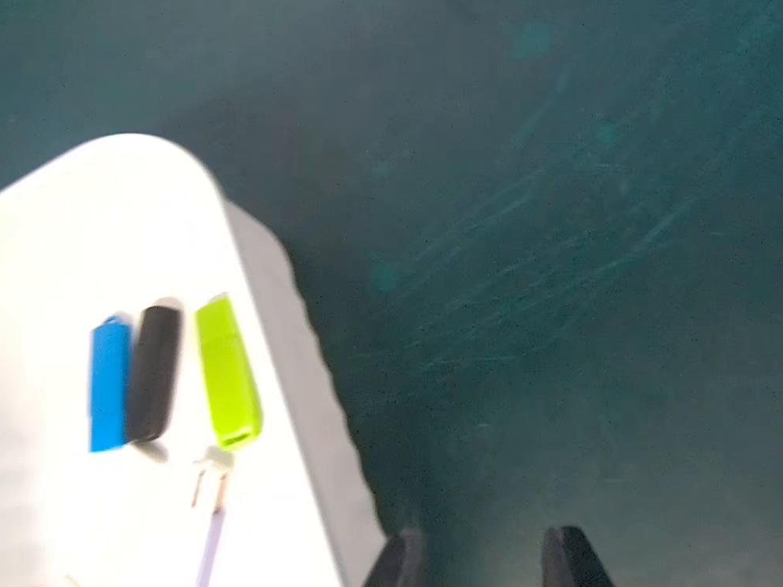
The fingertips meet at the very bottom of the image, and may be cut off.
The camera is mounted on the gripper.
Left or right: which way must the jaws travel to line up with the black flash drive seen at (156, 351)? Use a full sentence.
Relative to the end effector, the black flash drive seen at (156, 351) falls on the left.
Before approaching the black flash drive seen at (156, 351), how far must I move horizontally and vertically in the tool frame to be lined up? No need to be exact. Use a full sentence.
The in-plane displacement from the gripper axis to the black flash drive seen at (156, 351) amounts to 14 cm to the left and 4 cm down.
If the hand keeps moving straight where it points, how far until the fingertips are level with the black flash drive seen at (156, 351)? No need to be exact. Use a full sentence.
The fingertips would draw level with the black flash drive seen at (156, 351) after a forward move of 13 cm.
